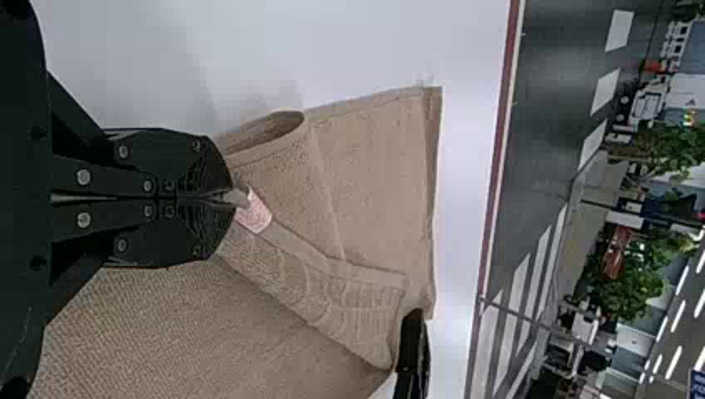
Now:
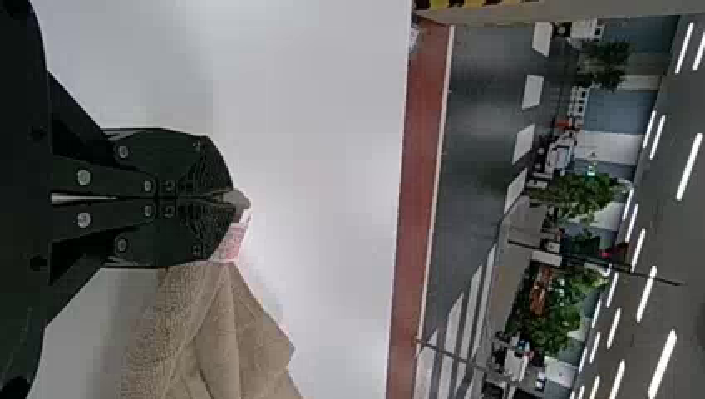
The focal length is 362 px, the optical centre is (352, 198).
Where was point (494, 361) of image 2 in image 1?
[560, 324]
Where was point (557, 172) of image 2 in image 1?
[644, 123]
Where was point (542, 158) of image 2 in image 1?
[626, 108]
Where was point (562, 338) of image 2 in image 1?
[640, 304]
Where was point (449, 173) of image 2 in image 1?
[519, 126]
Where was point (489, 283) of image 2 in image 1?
[558, 245]
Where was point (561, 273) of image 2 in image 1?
[640, 236]
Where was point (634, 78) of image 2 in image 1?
out of view
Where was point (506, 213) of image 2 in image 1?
[580, 170]
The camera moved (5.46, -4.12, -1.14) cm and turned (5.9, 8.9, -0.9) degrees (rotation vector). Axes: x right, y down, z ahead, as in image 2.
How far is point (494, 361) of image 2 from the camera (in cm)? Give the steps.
Same point in image 1: (560, 324)
Lens distortion: small
With the camera's turn undone = (560, 324) rotated by (-5.9, -8.9, 0.9) degrees = (495, 359)
Parallax in y = 359 - 361 = -2 px, too small to triangulate
Depth by eye: about 777.8 cm
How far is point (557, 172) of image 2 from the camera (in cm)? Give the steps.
Same point in image 1: (644, 123)
Lens distortion: small
With the camera's turn undone = (644, 123) rotated by (-5.9, -8.9, 0.9) degrees = (558, 170)
Parallax in y = 170 - 172 = -2 px, too small to triangulate
Depth by eye: about 854.6 cm
